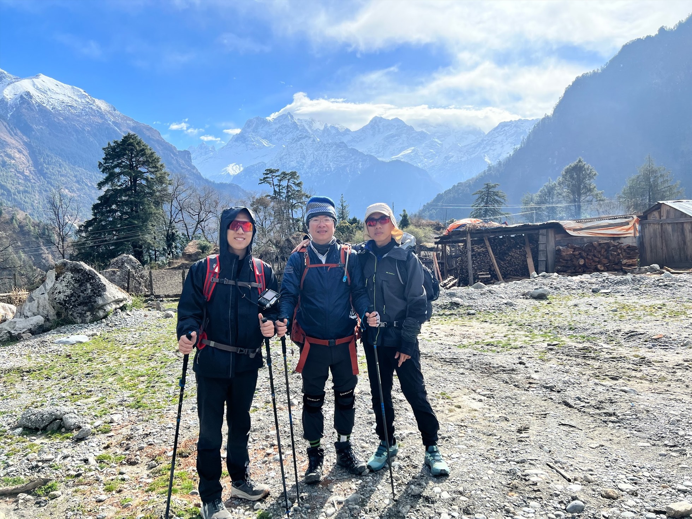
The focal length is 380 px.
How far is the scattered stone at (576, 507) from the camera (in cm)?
277.7
